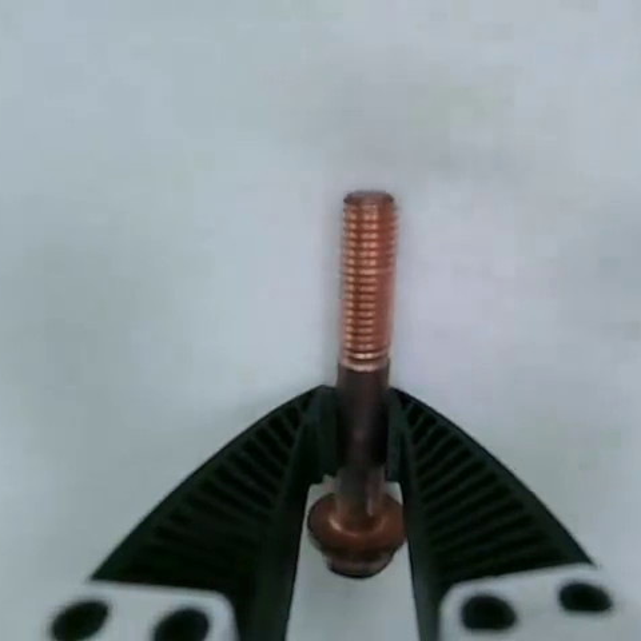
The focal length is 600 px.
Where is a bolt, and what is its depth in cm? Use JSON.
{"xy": [367, 281], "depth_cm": 11.1}
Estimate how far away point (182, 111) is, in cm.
10.9
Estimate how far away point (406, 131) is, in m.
0.106
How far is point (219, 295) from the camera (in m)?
0.122
